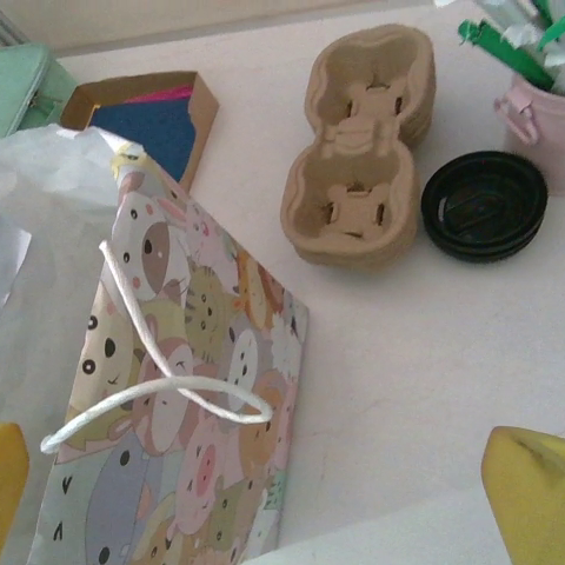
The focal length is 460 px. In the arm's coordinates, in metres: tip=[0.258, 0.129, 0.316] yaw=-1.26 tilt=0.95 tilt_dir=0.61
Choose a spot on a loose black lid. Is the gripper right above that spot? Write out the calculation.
Loose black lid: at (486, 203)
Spot straight below the gripper: (407, 478)
Gap right in the image ≈ 0.093 m
Gap up in the image ≈ 0.207 m
Image right, in the arm's axes = (cos(yaw), sin(yaw)) = (cos(-1.26), sin(-1.26)) = (0.306, -0.952)
Image up, in the arm's axes = (-sin(yaw), cos(yaw)) = (0.952, 0.306)
Move = gap right × image right + gap up × image up = 0.093 × (0.306, -0.952) + 0.207 × (0.952, 0.306) = (0.226, -0.025) m
New position = tip + move = (0.258, 0.129) + (0.226, -0.025) = (0.484, 0.104) m
Length of the move = √(0.226² + (-0.025)²) = 0.227 m
Lined up (within 0.02 m)? 0.227 ≥ 0.02, so no
